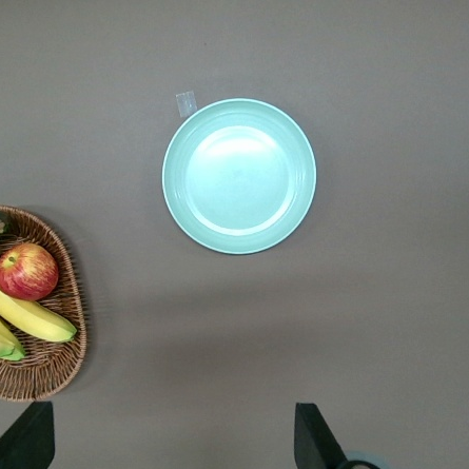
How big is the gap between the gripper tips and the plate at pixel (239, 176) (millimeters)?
423
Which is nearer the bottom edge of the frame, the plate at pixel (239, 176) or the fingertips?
the fingertips
